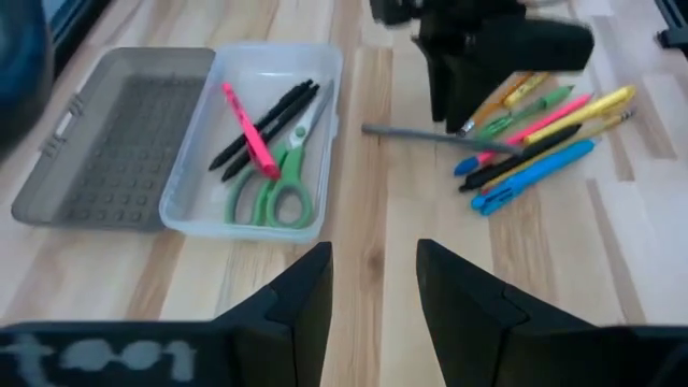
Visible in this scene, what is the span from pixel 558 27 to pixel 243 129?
0.261 meters

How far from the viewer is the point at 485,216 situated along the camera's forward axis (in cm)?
30.0

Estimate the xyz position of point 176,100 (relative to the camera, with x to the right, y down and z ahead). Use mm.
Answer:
(-187, -107, 382)

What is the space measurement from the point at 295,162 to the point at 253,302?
0.262 metres

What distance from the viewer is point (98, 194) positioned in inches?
12.88

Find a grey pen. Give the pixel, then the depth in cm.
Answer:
[426,135], 34.0 cm

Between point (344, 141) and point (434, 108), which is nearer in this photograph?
point (434, 108)

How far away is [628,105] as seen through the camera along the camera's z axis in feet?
1.154

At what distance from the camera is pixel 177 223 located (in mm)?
270

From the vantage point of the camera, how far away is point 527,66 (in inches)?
8.05

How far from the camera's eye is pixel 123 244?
304 millimetres

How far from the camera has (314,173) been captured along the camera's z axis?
326 millimetres

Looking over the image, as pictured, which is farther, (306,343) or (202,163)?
(202,163)

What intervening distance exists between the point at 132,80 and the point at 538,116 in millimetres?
447

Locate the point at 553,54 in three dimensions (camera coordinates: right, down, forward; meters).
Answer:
(0.121, -0.084, 0.202)

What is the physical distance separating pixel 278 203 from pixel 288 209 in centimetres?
1.0

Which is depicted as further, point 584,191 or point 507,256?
point 584,191

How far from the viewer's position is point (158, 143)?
354 mm
